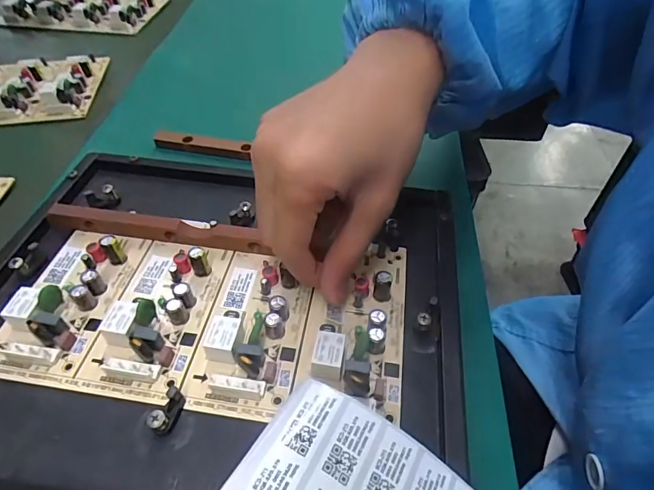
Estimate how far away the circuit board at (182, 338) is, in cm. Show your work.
Edge pixels: (182, 245), (121, 398)
Real size ≈ 9.4 cm
Size in pixels = √((182 − 121)² + (398 − 245)²) = 165 px
Focal length ≈ 420 px
Distance from the camera = focal length × real size / size in pixels = 420 × 9.4 / 165 = 23.9 cm
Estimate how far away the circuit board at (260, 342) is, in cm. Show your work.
Edge pixels: (270, 256), (209, 414)
Real size ≈ 9.4 cm
Size in pixels = √((270 − 209)² + (414 − 256)²) = 169 px
Distance from the camera = focal length × real size / size in pixels = 420 × 9.4 / 169 = 23.4 cm
